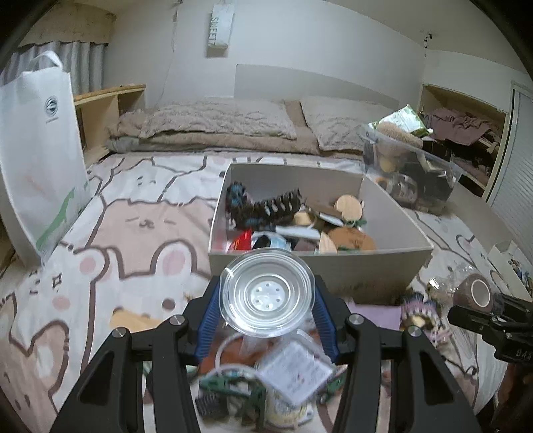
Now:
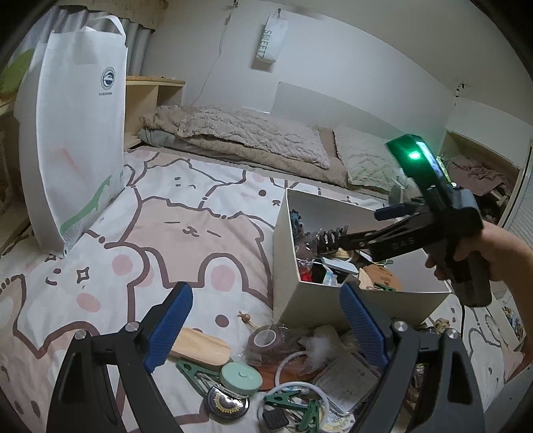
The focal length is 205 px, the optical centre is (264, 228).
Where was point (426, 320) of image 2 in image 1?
[414, 283]
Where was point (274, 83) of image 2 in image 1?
[232, 67]
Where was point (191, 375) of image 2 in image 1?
hidden
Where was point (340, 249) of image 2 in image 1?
[298, 215]
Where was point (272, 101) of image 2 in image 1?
[233, 84]
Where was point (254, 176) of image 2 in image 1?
[215, 160]
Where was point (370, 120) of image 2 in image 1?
[339, 84]
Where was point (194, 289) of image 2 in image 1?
[145, 277]
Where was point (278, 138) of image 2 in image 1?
[239, 118]
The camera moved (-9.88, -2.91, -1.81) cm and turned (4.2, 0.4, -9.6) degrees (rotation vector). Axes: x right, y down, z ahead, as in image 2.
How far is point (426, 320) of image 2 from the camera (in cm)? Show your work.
Same point in image 1: (414, 283)
Lens distortion: too large to triangulate
Depth by eye ≈ 32.0 cm
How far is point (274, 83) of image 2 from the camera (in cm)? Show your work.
Same point in image 1: (232, 67)
Lens distortion: too large to triangulate
Depth by eye ≈ 99.4 cm
